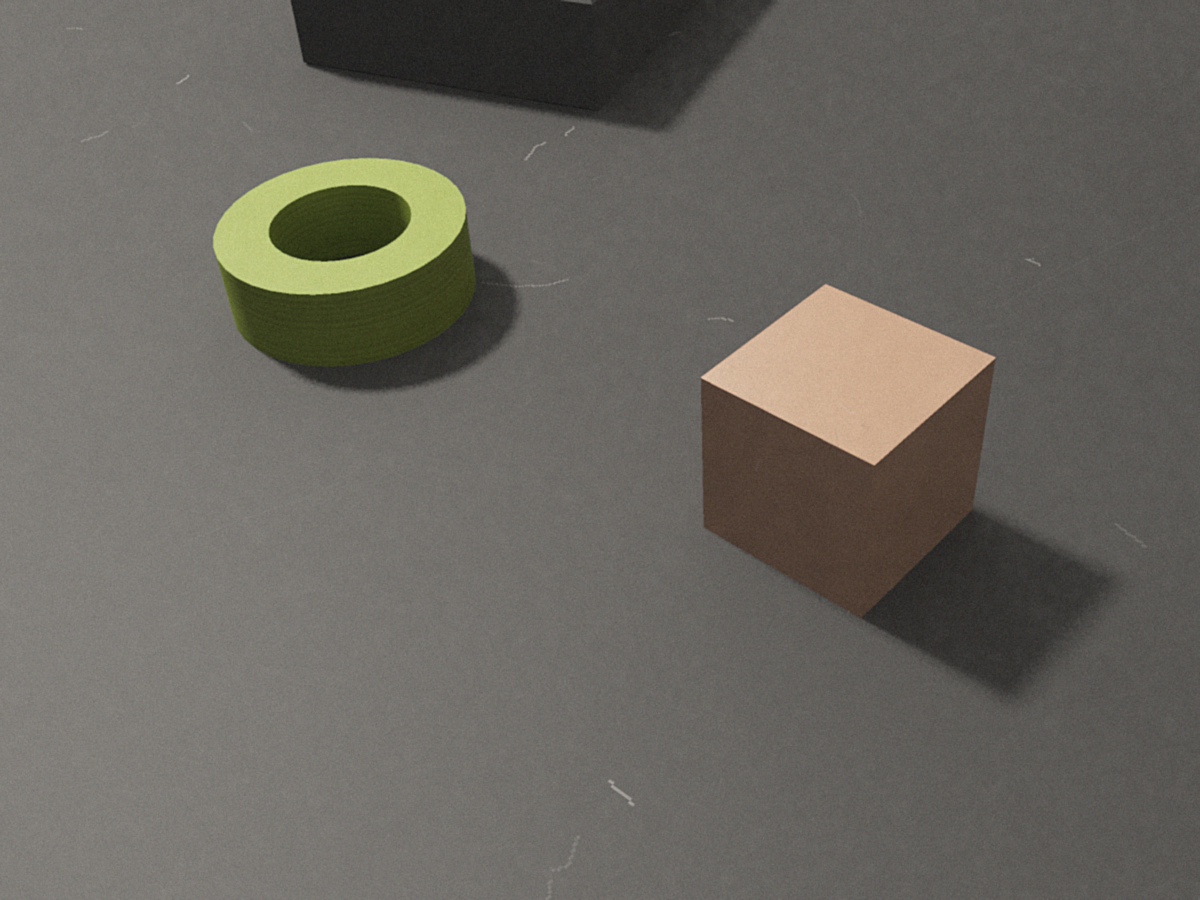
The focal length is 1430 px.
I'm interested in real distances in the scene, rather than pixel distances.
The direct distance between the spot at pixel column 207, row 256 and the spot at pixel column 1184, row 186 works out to 23.7 centimetres.
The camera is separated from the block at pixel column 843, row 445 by 22.7 centimetres.
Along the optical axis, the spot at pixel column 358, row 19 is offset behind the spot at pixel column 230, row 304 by 8.6 centimetres.
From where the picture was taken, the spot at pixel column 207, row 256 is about 34.7 centimetres away.
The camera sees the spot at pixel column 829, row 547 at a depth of 24.2 centimetres.
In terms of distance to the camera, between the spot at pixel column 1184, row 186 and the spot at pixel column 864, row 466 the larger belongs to the spot at pixel column 1184, row 186.
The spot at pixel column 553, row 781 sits 22.4 centimetres from the camera.
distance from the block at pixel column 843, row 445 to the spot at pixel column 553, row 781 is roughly 7.0 centimetres
